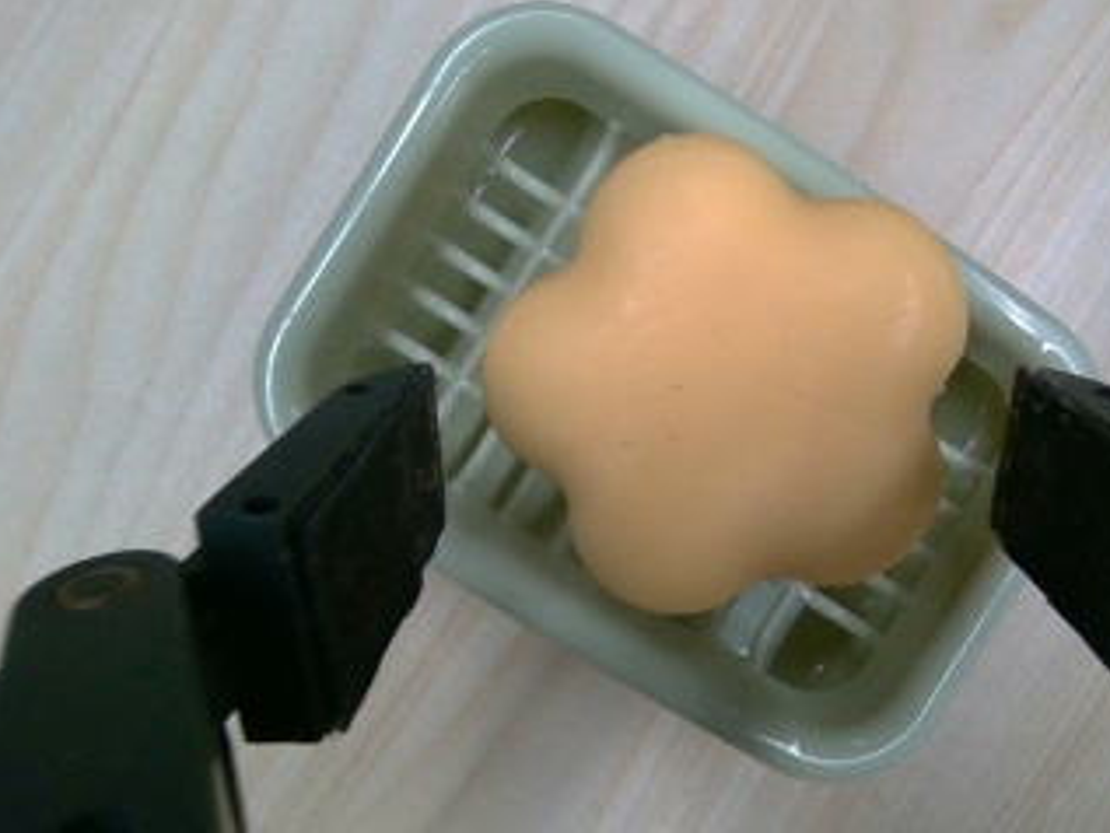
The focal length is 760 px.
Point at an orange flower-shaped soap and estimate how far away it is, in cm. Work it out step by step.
Location: (723, 365)
Opposite edges: (510, 302), (941, 479)
Span in pixels = sqrt((941 - 510)^2 + (479 - 302)^2) = 466 px
Physical span: about 5.3 cm
Distance = focal length * physical span / span in pixels = 760 * 5.3 / 466 = 8.6 cm
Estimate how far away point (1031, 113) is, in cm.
15.0
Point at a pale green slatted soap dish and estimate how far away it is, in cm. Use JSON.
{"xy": [348, 288], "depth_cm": 11.4}
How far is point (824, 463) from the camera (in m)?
0.08
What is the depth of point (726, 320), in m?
0.08
